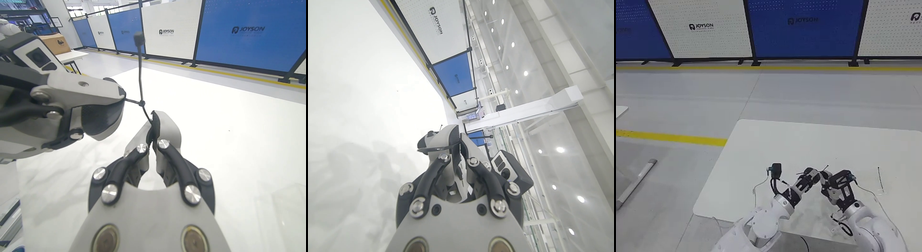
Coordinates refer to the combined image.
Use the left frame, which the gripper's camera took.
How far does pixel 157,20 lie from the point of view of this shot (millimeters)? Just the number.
2252
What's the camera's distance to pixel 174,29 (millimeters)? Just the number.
2173
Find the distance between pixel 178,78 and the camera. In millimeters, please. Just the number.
472
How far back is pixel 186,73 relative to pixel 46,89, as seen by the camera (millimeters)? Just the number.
1951
